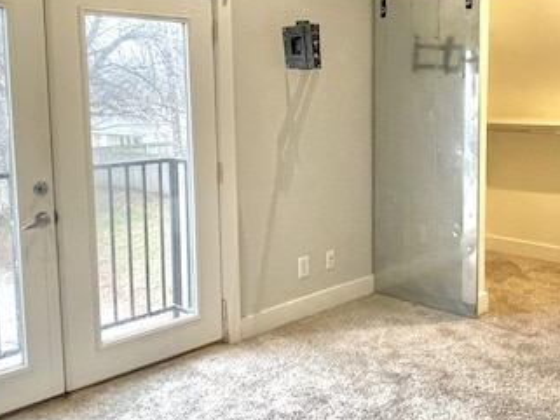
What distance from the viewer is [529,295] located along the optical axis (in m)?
4.28

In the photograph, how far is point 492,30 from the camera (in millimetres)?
5064

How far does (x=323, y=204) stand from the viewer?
13.4 feet

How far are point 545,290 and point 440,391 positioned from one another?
1829 millimetres

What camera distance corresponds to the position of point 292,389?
10.3 feet

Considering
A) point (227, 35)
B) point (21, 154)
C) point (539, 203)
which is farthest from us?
point (539, 203)

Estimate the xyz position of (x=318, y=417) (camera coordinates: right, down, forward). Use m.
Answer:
(0.19, 0.92, 2.85)

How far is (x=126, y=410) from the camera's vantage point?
3043 mm

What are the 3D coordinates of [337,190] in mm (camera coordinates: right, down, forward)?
(400, -136, 4146)

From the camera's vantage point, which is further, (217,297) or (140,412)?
(217,297)

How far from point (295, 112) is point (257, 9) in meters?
0.67

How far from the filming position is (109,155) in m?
3.17

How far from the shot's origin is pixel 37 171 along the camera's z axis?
2946 millimetres

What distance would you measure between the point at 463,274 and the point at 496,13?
2451 millimetres

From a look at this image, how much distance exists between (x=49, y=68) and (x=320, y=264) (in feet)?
6.77

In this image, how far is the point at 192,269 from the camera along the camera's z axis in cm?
354

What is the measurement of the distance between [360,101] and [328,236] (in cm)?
95

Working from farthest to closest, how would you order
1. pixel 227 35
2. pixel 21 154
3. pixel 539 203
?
pixel 539 203 > pixel 227 35 > pixel 21 154

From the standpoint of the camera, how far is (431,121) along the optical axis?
390cm

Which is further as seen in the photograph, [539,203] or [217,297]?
[539,203]

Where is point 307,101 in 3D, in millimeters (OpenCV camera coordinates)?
(184, -695, 3864)

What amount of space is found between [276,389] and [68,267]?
45.6 inches
